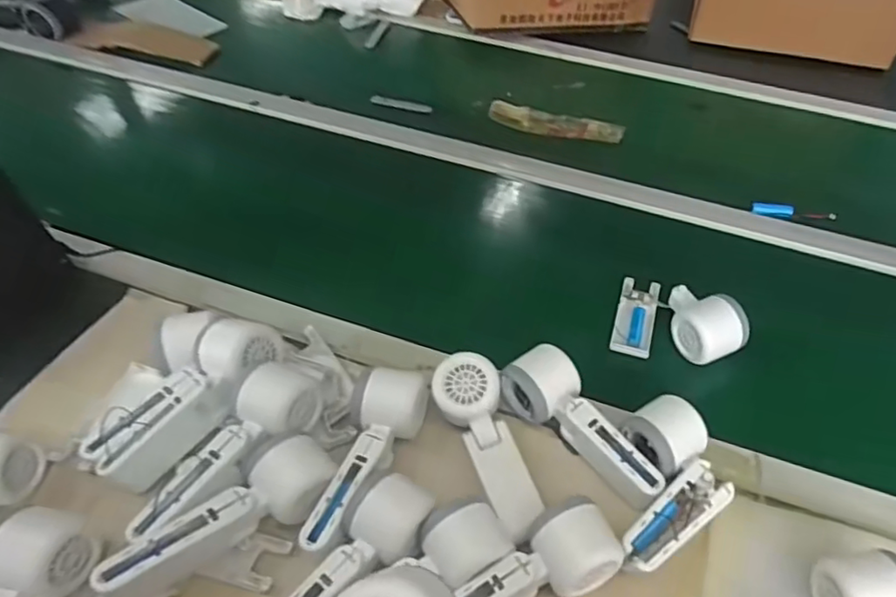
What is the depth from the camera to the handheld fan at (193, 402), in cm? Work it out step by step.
Opposite edges: (244, 319), (98, 476)
Real size across the line of sight ~ 18.5 cm
Size in the image = sqrt((244 - 98)**2 + (476 - 319)**2) = 214 px
Focal length ~ 610 px
Distance = focal length * real size / size in the image = 610 * 18.5 / 214 = 52.7 cm
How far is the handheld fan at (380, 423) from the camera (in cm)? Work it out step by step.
Opposite edges: (390, 368), (315, 552)
Real size across the line of sight ~ 16.3 cm
Size in the image = sqrt((390 - 315)**2 + (552 - 368)**2) = 199 px
Distance = focal length * real size / size in the image = 610 * 16.3 / 199 = 50.0 cm
